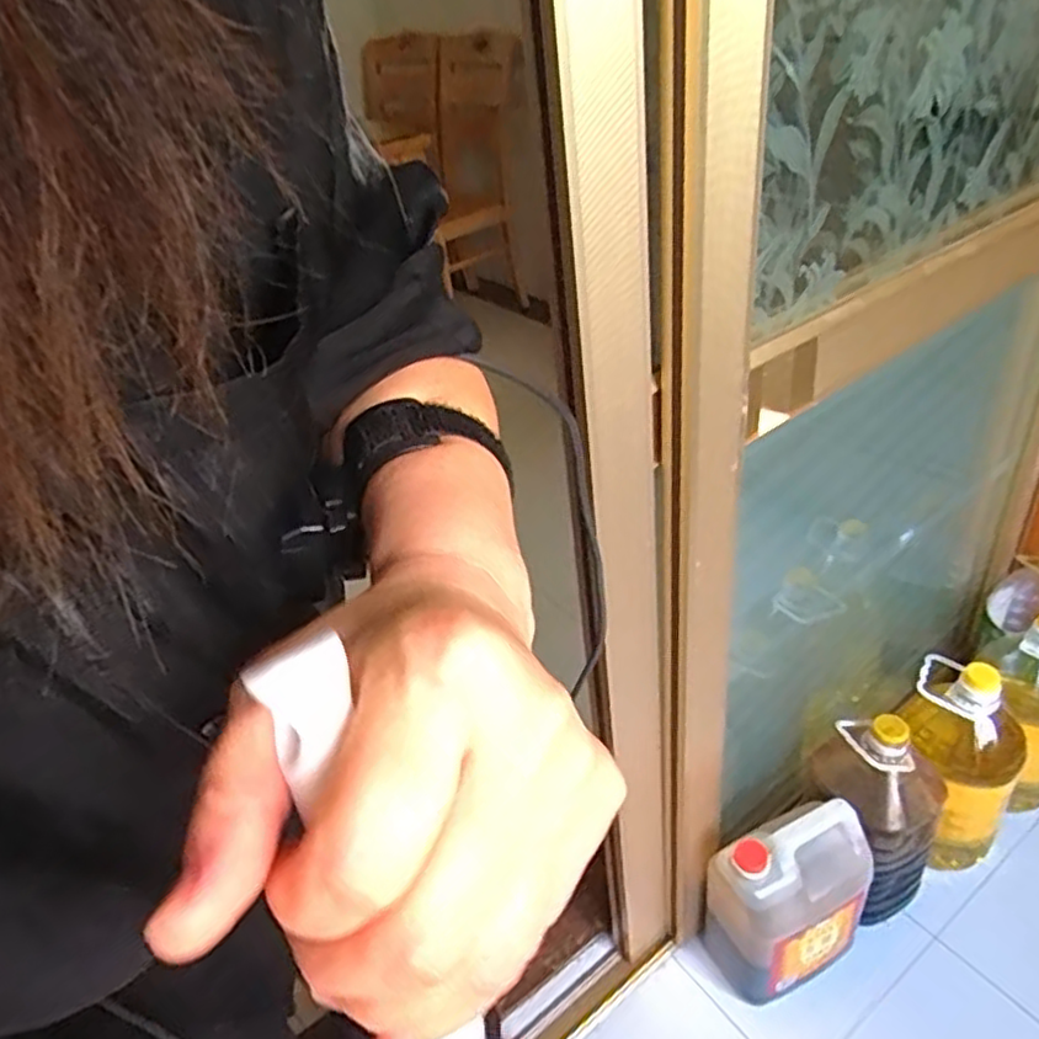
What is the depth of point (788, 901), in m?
0.97
